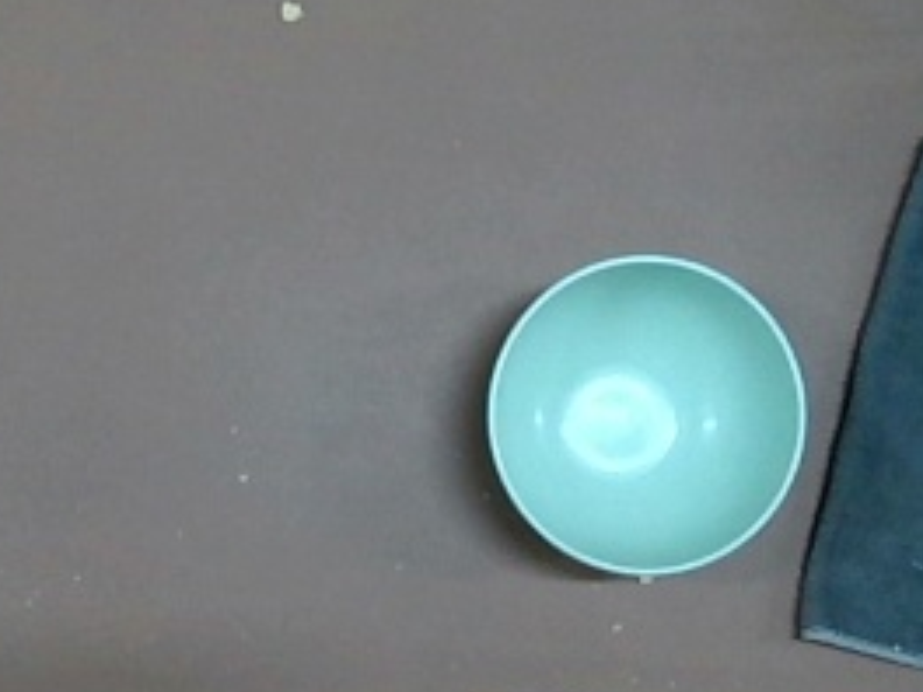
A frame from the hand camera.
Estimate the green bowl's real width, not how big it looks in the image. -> About 13.2 centimetres.
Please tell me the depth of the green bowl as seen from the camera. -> About 60.1 centimetres.
